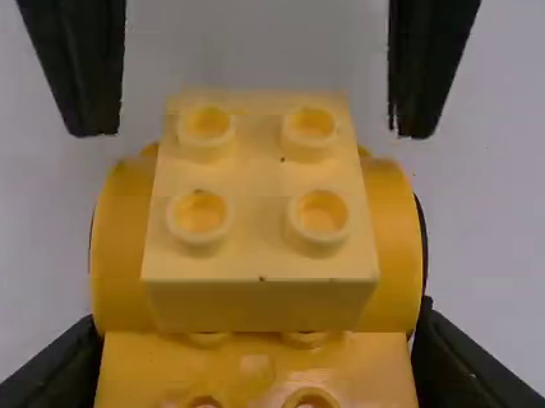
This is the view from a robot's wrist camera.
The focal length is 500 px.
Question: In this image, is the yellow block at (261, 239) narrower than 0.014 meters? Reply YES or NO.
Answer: NO

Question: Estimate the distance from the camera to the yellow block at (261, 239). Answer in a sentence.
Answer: It's about 0.073 meters away.

